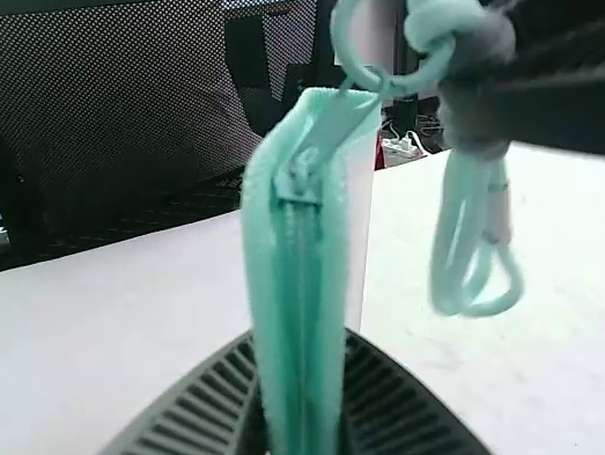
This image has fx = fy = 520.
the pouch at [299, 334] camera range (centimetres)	10
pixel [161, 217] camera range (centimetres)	69
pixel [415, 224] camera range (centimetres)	45
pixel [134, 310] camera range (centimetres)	41
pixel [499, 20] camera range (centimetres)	10
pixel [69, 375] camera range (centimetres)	36
